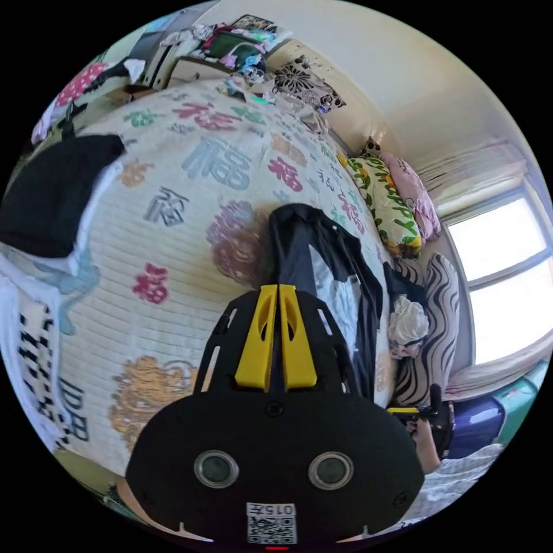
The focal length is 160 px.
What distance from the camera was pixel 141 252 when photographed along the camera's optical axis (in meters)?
0.16

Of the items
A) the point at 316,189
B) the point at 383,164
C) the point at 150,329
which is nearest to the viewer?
the point at 150,329

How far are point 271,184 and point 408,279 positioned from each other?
3.327 ft

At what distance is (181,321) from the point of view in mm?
183

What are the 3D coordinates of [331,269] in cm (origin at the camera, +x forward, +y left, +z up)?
(40.6, -13.4, 3.2)

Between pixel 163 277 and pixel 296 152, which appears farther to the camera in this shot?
pixel 296 152

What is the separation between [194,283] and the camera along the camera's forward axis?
0.669 ft

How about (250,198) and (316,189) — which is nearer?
(250,198)

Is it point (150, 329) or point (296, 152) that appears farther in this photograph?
point (296, 152)

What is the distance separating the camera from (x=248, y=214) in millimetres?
287

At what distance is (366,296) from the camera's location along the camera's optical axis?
481mm

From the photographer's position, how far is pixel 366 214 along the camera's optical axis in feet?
2.90

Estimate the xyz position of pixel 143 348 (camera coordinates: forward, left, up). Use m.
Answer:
(0.147, 0.167, -0.082)

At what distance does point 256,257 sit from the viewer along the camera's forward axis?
27.6cm

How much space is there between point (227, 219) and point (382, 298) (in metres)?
0.56

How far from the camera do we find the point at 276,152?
0.42 meters

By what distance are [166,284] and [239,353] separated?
0.17 meters

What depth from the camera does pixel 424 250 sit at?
1020 mm

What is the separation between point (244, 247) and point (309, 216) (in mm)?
214

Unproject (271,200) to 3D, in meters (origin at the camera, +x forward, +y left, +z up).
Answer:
(0.339, 0.020, 0.185)

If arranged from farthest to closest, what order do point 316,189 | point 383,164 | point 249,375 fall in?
point 383,164 → point 316,189 → point 249,375

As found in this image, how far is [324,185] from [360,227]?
0.28m

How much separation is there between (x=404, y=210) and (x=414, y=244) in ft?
0.85
